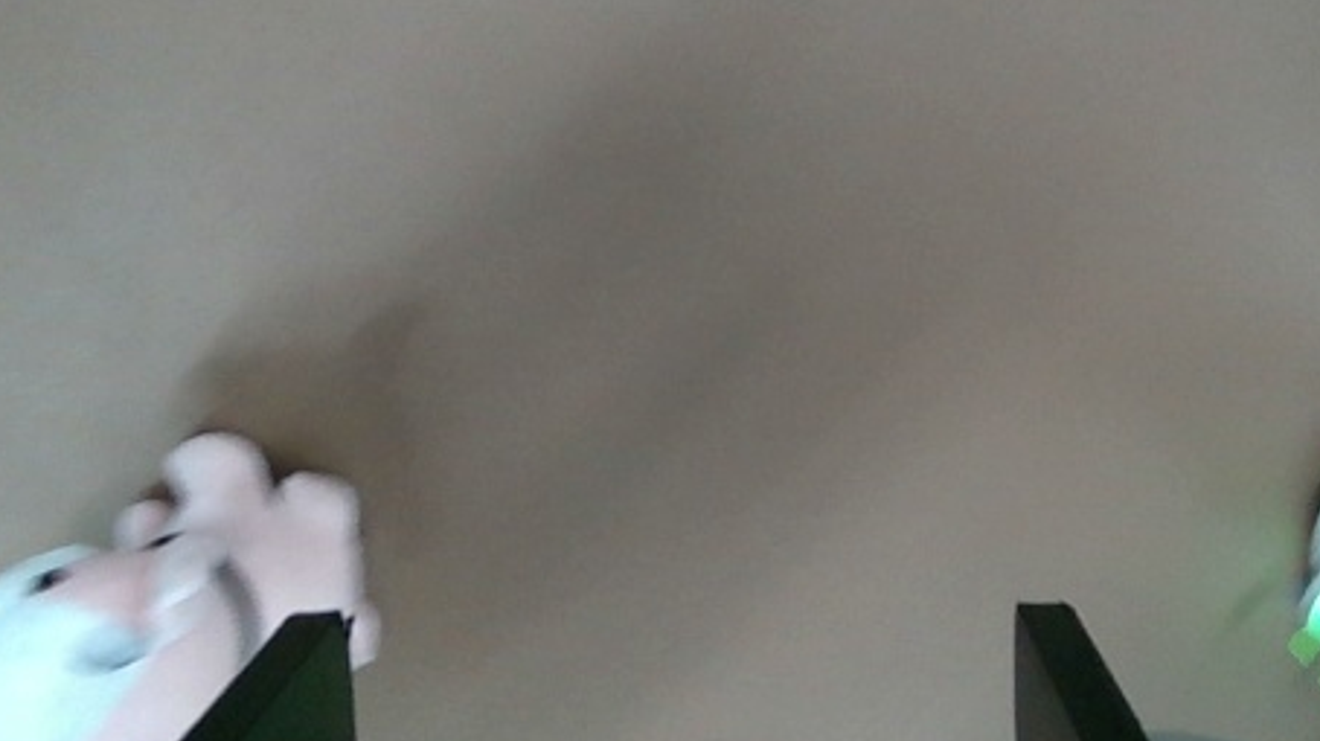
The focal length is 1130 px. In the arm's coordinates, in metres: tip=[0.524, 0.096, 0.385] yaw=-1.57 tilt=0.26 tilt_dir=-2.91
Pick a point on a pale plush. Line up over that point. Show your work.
Pale plush: at (82, 658)
Going straight down, the gripper lands at: (672, 38)
Error right in the picture ≈ -0.240 m
Error up in the picture ≈ -0.204 m
Picture right, in the arm's axes = (cos(yaw), sin(yaw)) = (cos(-1.57), sin(-1.57)) = (0.001, -1.000)
Picture up, in the arm's axes = (-sin(yaw), cos(yaw)) = (1.000, 0.001)
Move = error right · picture right + error up · picture up = -0.240 · (0.001, -1.000) + (-0.204) · (1.000, 0.001) = (-0.204, 0.240) m
Goal = tip + move = (0.524, 0.096) + (-0.204, 0.240) = (0.320, 0.336) m
Distance to move = √((-0.204)² + 0.240²) = 0.315 m
Lined up before moving (within 0.02 m)? 0.315 ≥ 0.02, so no
